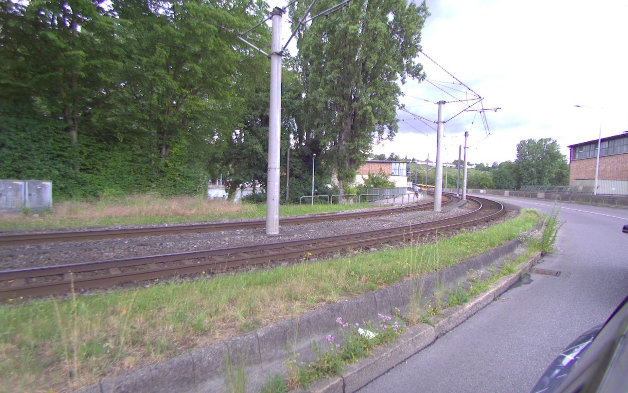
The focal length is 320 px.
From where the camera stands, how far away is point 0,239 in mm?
8275

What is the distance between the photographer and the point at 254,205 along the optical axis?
16479 millimetres

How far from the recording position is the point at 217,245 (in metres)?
8.18

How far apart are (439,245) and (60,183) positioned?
15221mm

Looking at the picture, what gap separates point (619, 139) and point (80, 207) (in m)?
60.7

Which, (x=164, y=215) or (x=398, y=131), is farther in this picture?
(x=398, y=131)

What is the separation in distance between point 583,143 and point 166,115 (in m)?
63.5

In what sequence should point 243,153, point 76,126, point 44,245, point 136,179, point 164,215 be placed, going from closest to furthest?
point 44,245 < point 164,215 < point 76,126 < point 136,179 < point 243,153

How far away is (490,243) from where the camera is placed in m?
7.78

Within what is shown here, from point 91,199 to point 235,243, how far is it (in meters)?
9.57

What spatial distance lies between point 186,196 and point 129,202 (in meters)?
3.72

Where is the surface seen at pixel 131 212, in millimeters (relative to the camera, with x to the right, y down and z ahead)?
(-6782, 712, 12394)

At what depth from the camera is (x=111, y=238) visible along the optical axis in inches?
310

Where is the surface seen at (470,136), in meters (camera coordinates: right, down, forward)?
(16.37, -5.49, 33.09)

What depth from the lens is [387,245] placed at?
8388 mm

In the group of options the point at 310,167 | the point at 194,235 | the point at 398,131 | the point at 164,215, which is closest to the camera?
the point at 194,235

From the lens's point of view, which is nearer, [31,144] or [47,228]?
[47,228]

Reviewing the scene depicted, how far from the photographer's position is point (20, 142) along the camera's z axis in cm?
1287

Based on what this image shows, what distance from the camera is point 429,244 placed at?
757 centimetres

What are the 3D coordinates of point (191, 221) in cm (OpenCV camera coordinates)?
(-454, 107, 1245)

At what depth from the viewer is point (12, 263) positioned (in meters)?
5.85

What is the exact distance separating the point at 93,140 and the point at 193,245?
10606 millimetres

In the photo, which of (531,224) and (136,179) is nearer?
(531,224)
